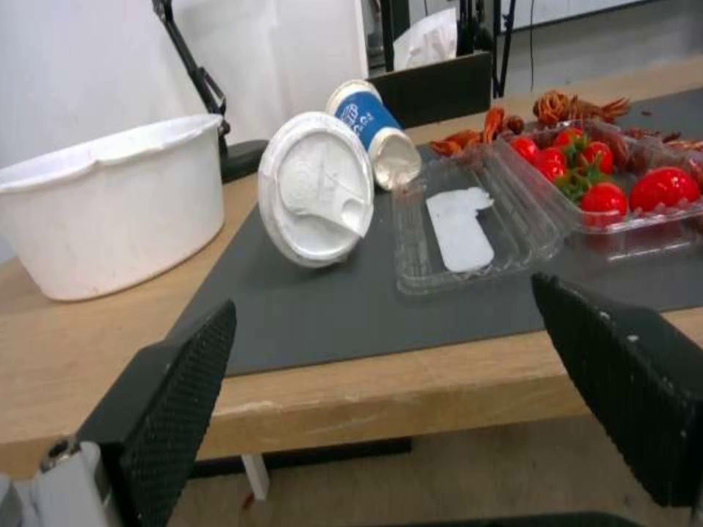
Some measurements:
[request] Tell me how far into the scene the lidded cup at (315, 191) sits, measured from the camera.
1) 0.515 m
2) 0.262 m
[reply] 2
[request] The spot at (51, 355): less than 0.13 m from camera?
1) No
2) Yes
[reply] 1
